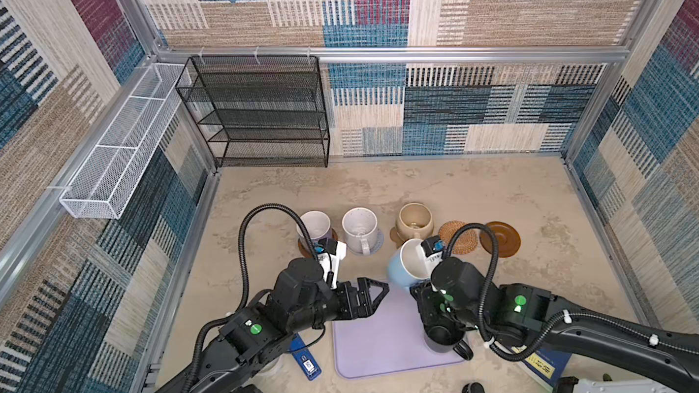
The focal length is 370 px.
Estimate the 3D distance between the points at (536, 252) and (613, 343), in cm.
55.3
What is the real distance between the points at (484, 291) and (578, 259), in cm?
58.6
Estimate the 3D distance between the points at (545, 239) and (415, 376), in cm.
52.5
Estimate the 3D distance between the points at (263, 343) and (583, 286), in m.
0.796
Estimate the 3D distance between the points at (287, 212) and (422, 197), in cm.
57.6
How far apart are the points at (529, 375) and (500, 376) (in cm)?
6.2
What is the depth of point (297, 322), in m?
0.587
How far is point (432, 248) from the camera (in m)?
0.667
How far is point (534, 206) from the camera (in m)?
1.107
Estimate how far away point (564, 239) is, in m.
1.026
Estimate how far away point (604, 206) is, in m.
1.096
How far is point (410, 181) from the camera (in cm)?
118.1
